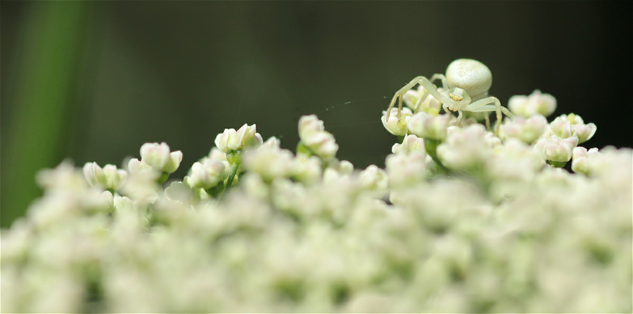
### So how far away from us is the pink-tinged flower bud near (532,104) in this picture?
89 millimetres.

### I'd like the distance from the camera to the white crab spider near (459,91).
Looks like 93 millimetres.

